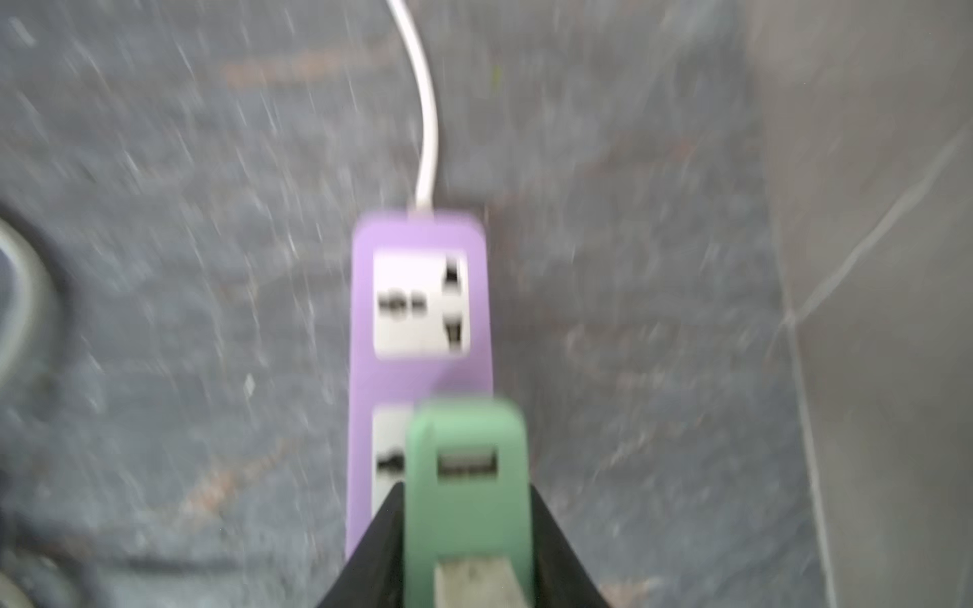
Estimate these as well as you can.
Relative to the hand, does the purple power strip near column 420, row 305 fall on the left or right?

left

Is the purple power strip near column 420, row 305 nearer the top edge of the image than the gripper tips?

yes

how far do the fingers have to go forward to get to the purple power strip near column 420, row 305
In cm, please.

4.4 cm

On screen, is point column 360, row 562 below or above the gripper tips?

below

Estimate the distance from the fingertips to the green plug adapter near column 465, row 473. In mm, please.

35 mm

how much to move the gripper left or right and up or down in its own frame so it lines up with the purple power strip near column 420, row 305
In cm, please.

left by 1.8 cm, then up by 3.4 cm

